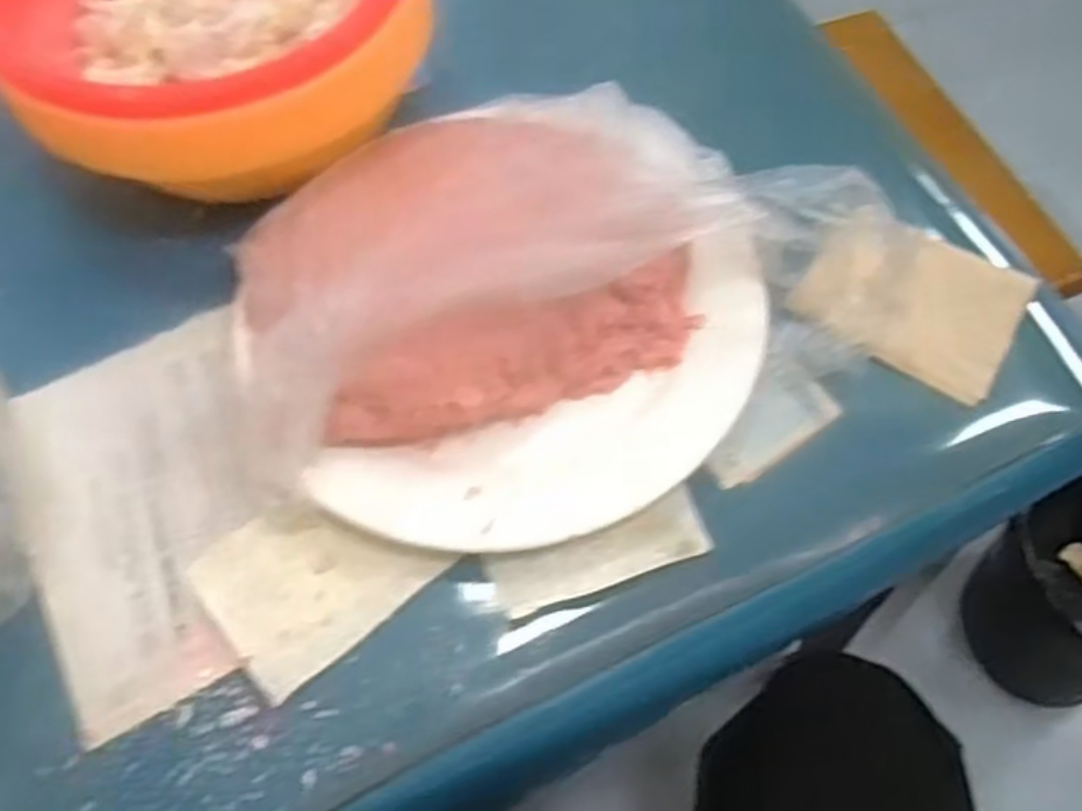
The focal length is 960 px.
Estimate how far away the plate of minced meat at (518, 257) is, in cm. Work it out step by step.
Edges: (234, 324), (768, 324)
Physical size ~ 24.9 cm
Size in the image = 768 - 234 = 534 px
Distance from the camera = focal length * physical size / size in the image = 960 * 24.9 / 534 = 44.8 cm
